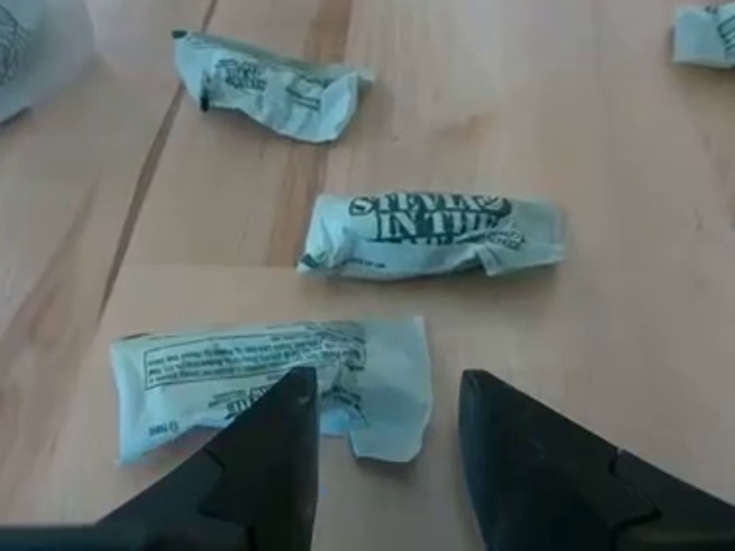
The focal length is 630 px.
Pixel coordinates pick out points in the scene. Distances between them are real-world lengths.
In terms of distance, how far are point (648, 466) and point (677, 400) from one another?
0.05 m

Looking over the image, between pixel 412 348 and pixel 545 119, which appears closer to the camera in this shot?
pixel 412 348

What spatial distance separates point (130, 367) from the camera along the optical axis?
11.5cm

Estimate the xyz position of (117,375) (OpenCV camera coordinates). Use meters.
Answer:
(-0.047, 0.019, 0.116)

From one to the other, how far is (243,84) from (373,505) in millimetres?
104

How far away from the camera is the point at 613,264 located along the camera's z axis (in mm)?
130

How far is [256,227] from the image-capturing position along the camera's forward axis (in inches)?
5.56

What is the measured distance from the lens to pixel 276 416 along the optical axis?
84 millimetres

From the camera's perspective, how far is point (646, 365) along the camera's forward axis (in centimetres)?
11.7

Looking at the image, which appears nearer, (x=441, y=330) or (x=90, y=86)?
(x=441, y=330)

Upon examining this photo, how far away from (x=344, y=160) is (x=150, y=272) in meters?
0.05

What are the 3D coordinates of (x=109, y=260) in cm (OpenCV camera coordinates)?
(-5.8, -0.3, 13.8)

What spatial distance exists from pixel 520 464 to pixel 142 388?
0.07m

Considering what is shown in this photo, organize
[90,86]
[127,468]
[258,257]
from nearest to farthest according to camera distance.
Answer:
1. [127,468]
2. [258,257]
3. [90,86]

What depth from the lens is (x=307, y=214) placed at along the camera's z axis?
14.3 cm

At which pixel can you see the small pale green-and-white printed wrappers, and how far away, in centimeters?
(429, 235), 12.3 centimeters

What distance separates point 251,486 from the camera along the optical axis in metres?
0.07

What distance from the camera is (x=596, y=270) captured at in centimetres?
12.9
